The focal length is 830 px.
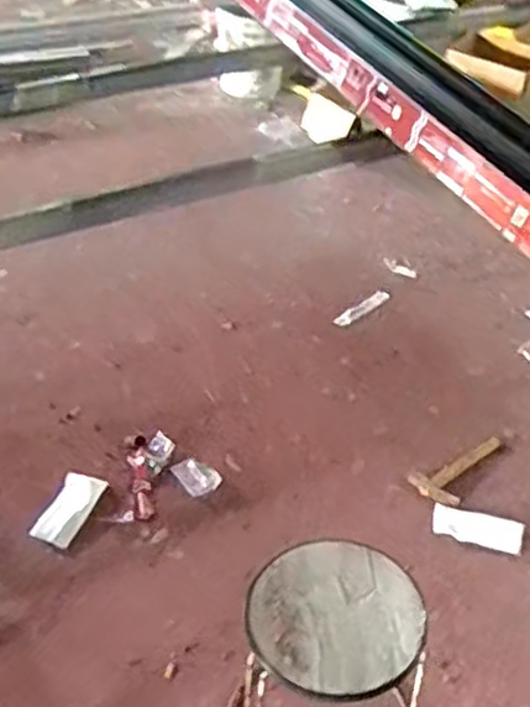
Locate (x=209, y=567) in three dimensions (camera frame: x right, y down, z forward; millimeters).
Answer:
(-131, 509, 1936)

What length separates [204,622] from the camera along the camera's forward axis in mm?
1818

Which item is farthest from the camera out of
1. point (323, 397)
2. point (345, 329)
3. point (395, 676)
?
point (345, 329)

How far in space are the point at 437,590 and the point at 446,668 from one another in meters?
0.195

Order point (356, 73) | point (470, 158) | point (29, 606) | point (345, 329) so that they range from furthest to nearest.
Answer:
1. point (345, 329)
2. point (29, 606)
3. point (356, 73)
4. point (470, 158)

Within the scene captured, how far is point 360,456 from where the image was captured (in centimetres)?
221.3

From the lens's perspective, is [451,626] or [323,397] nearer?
[451,626]

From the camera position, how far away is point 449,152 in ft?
4.714

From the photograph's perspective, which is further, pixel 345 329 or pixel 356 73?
pixel 345 329

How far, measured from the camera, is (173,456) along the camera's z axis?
220.2cm

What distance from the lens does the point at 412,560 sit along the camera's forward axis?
193.4cm

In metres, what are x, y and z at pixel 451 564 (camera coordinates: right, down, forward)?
(0.448, 0.506, 1.938)

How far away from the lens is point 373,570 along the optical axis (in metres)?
1.372

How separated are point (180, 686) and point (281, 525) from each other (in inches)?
18.34

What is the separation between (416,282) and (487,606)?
4.440 feet

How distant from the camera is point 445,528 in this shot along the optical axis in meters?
2.035

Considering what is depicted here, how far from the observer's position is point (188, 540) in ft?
6.610

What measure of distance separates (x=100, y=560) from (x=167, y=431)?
1.393 feet

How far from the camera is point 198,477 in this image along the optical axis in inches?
84.12

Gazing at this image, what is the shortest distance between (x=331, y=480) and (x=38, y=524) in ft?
2.417

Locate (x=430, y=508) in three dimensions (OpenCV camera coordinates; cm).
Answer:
(42.5, 39.9, 209.1)

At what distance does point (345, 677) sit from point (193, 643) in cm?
64.0
